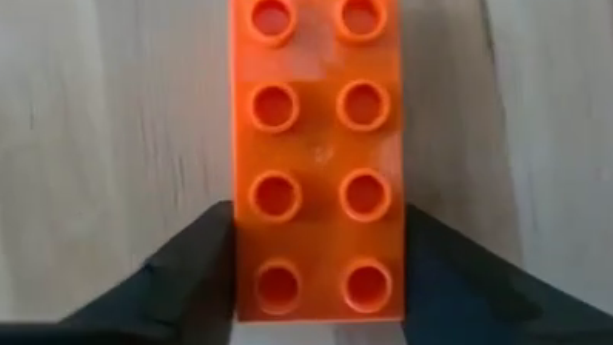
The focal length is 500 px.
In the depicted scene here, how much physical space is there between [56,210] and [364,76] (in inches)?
2.90

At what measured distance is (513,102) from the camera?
112mm

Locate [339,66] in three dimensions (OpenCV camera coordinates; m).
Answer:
(0.006, -0.020, 0.092)

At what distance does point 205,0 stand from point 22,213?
0.063 metres

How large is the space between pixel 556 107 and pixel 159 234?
0.303 ft

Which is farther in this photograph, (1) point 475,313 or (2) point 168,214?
(2) point 168,214

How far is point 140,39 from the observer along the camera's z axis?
4.23 inches

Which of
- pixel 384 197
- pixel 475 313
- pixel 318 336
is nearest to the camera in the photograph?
pixel 475 313

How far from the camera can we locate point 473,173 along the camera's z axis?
113 mm

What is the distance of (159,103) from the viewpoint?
0.356 ft

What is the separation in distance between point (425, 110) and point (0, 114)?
0.095 metres

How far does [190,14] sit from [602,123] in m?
0.094

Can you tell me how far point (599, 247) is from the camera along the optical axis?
0.115m

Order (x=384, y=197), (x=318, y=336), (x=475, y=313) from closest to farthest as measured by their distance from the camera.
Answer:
(x=475, y=313), (x=384, y=197), (x=318, y=336)

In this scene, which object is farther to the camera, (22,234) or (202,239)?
(22,234)

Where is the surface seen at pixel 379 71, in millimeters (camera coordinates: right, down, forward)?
(13, -19, 92)

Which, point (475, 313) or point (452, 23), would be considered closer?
point (475, 313)

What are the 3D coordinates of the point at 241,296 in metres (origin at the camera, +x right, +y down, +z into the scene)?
(-0.012, 0.022, 0.092)

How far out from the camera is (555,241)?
0.375ft

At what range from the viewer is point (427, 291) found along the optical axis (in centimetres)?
8.6

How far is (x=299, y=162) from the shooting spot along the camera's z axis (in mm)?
92

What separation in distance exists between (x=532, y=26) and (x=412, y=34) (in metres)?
0.027

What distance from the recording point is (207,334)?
7.1 centimetres
